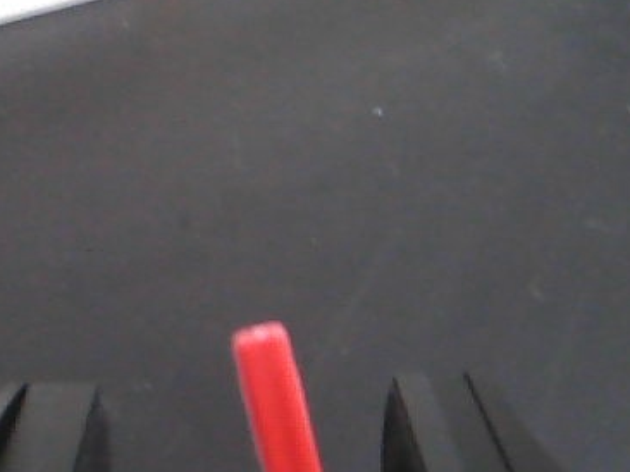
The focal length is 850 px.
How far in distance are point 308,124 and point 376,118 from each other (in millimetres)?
27

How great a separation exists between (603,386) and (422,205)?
85 millimetres

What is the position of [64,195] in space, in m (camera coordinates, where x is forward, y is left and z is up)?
(0.292, 0.088, 0.014)

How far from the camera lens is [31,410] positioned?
10.1cm

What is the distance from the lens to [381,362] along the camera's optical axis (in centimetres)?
25.2

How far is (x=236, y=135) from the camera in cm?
32.2

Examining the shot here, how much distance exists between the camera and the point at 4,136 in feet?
1.02

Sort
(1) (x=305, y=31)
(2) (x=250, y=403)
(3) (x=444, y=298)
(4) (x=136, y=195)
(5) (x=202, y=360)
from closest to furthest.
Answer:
(2) (x=250, y=403) → (5) (x=202, y=360) → (3) (x=444, y=298) → (4) (x=136, y=195) → (1) (x=305, y=31)

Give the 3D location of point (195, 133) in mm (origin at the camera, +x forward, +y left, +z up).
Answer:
(322, 46, 39)

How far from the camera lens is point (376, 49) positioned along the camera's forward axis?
14.63 inches

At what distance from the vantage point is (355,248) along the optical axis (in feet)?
0.93

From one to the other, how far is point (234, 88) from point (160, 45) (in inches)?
1.76

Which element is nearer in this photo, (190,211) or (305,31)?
(190,211)

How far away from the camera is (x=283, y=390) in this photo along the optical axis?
0.309 feet

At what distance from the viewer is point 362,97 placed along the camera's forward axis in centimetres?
34.5

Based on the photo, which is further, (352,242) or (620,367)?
(352,242)

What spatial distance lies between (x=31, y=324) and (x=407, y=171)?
0.14 metres

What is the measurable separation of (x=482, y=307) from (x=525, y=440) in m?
0.17

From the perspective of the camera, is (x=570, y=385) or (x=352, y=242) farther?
(x=352, y=242)

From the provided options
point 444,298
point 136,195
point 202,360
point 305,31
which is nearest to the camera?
point 202,360

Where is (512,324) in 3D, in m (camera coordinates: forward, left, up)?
(0.266, -0.060, -0.027)

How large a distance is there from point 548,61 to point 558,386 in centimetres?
17.2

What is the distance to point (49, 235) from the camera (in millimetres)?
278
